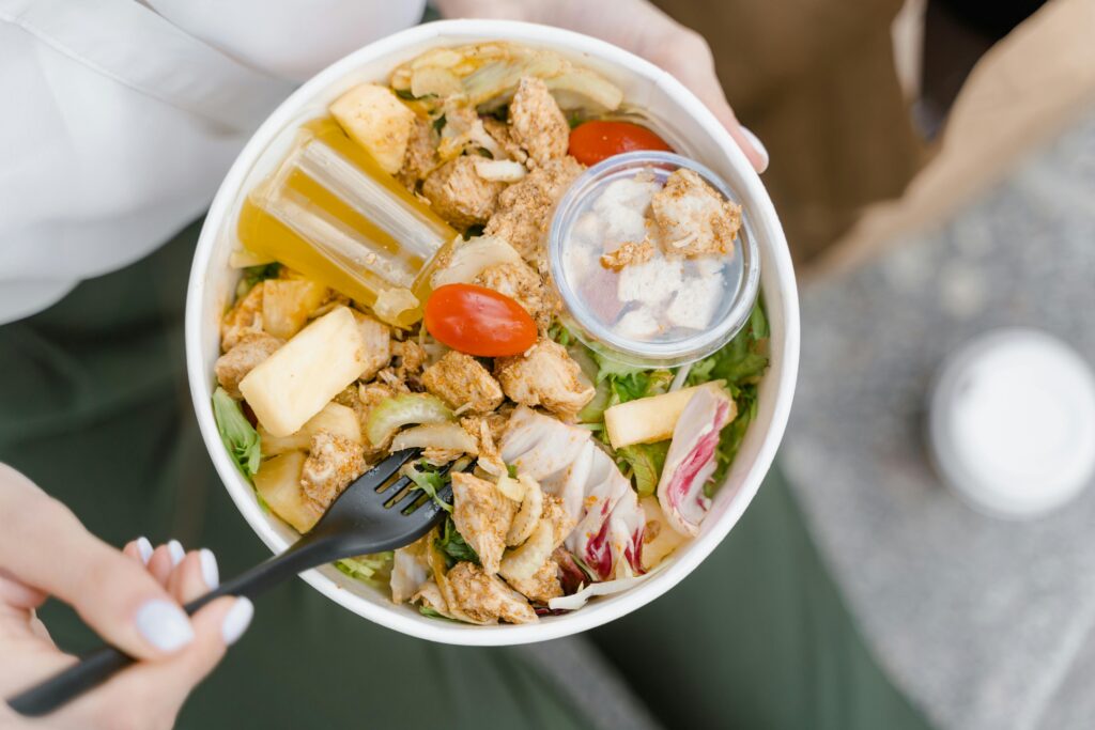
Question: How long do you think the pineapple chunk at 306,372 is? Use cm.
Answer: 4 cm

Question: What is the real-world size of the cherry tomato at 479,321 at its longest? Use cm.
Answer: 3 cm

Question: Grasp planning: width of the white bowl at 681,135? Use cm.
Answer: 17 cm

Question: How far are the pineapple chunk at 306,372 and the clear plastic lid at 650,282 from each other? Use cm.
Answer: 10 cm

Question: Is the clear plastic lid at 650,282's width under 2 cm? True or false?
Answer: False

